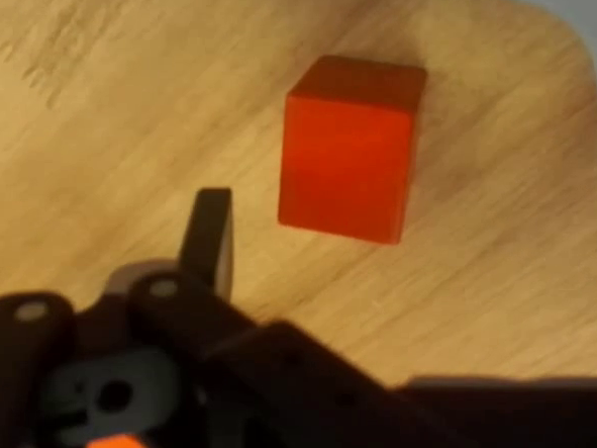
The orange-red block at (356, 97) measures 2.8 cm across.
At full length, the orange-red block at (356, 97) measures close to 4.2 cm.
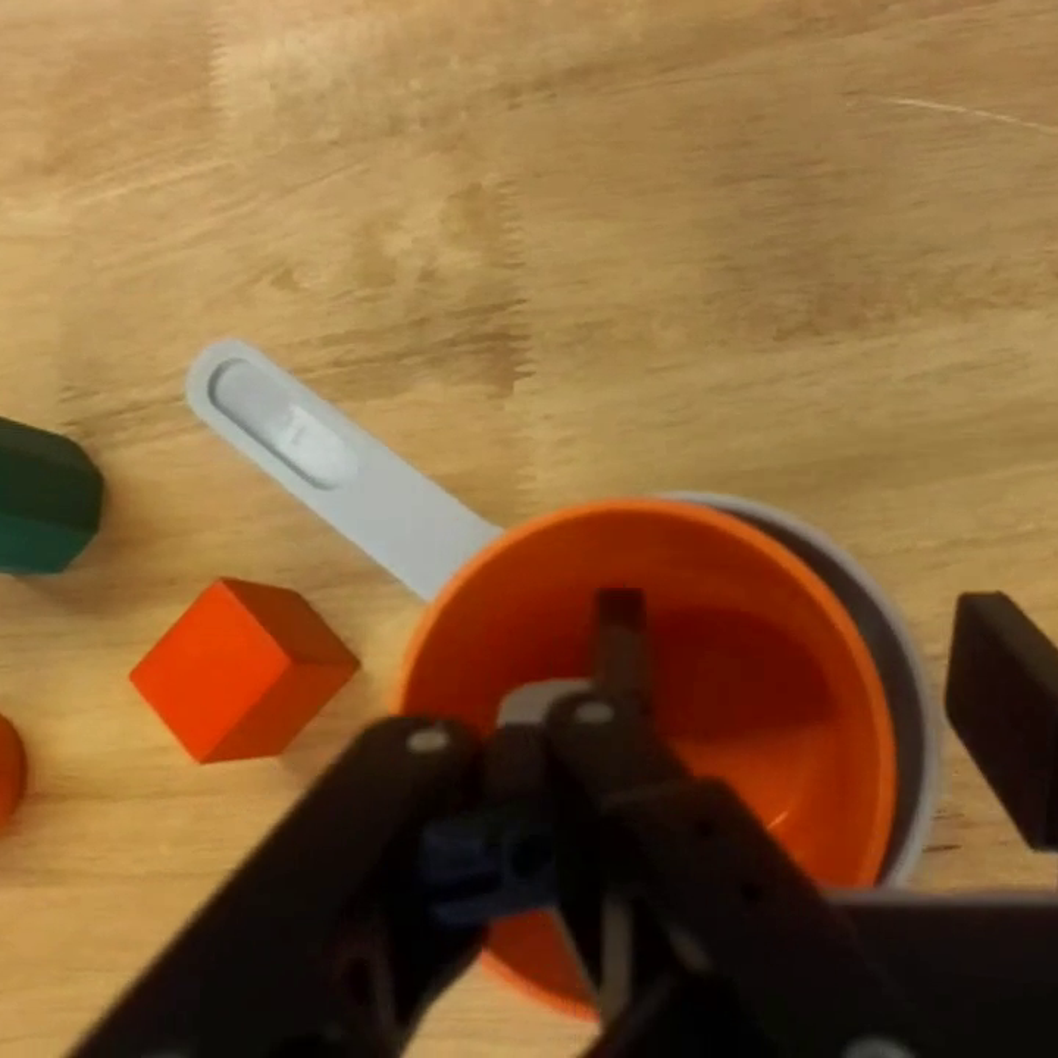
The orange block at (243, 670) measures 4.4 cm across.
